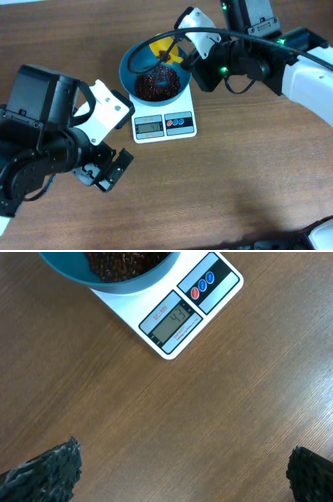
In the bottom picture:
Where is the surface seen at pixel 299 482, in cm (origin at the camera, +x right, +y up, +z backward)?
(5.4, -4.3, -8.7)

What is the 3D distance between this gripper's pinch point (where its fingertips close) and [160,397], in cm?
21.7

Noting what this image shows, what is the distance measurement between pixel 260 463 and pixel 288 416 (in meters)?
0.07

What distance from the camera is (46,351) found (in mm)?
336

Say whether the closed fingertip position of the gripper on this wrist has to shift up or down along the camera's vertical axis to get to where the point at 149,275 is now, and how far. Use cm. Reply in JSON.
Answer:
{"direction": "up", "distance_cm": 13.5}

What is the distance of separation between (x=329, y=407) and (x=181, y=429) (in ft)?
0.66

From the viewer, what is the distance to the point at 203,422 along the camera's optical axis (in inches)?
11.87

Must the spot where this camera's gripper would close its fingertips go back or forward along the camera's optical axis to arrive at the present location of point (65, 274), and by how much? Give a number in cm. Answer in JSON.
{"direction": "forward", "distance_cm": 13.2}

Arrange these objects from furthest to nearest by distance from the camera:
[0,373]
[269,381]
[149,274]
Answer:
[0,373]
[269,381]
[149,274]

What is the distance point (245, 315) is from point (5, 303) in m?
0.34

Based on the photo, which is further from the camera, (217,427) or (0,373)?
(0,373)

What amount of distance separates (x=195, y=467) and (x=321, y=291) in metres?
0.30

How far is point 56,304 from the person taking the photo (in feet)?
1.11

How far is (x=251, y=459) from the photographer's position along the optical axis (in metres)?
0.29

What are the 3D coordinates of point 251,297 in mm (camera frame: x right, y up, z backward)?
(119, 111, -305)

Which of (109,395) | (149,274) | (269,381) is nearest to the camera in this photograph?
(149,274)

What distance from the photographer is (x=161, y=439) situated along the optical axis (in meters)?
0.31

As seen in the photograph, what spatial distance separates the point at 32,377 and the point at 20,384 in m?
0.02

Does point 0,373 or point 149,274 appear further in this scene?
point 0,373

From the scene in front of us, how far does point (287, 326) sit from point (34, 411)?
1.218 ft

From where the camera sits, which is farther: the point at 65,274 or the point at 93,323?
the point at 93,323

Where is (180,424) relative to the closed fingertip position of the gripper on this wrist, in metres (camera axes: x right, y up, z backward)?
(0.011, -0.029, -0.210)

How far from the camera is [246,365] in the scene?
0.30 m

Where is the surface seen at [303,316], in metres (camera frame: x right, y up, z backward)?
(0.189, 0.084, -0.294)

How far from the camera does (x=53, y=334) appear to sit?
1.103 feet

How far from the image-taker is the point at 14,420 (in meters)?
0.33

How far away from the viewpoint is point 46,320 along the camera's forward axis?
0.34 meters
